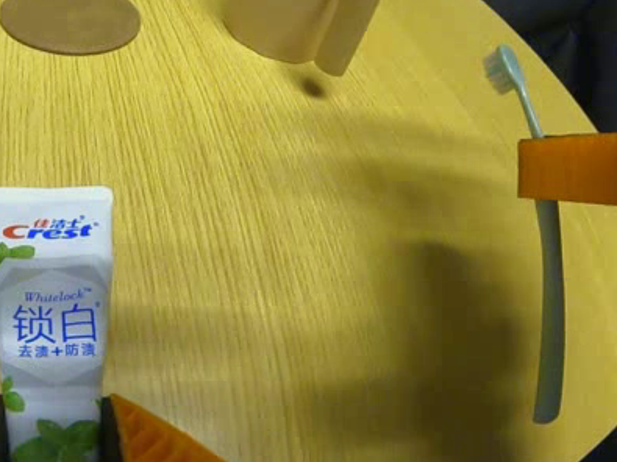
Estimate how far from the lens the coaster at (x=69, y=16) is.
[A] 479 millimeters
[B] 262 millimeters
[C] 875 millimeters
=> B
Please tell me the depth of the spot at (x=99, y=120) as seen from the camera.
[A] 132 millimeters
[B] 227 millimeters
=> B
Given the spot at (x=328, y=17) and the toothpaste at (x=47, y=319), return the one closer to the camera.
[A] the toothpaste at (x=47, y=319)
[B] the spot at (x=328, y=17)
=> A
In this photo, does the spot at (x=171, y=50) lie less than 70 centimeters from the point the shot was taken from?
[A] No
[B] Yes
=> B
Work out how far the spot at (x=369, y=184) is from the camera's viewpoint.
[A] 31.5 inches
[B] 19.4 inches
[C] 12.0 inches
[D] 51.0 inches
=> C
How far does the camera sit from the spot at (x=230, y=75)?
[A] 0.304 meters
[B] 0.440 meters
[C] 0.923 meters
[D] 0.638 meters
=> A
